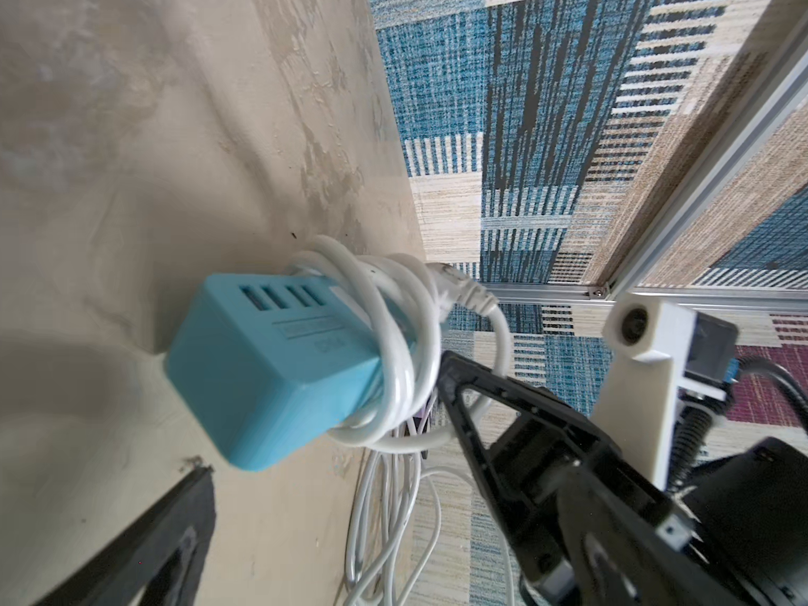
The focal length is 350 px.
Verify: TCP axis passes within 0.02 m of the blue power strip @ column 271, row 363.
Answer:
No.
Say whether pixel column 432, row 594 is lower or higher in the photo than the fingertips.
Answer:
Lower.
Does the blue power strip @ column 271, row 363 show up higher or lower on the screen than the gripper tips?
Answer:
Higher.
